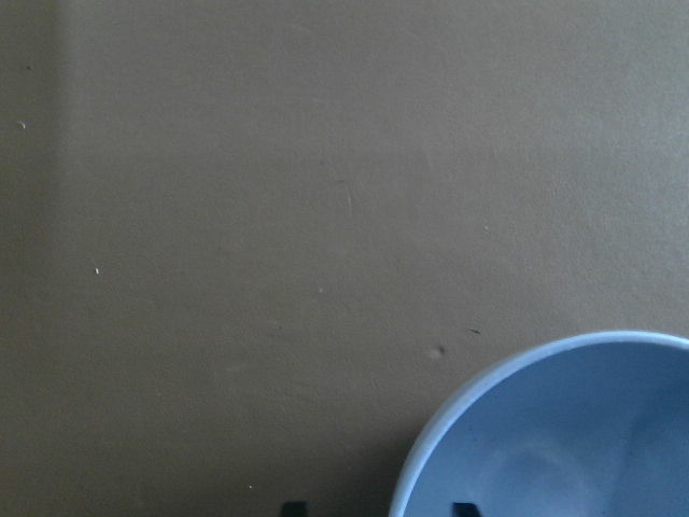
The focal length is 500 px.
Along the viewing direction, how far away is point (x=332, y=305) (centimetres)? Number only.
19.3

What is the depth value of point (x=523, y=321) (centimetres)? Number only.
19.5

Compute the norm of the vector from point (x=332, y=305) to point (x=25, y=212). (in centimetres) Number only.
12.3

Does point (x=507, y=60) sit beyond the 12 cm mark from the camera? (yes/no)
yes

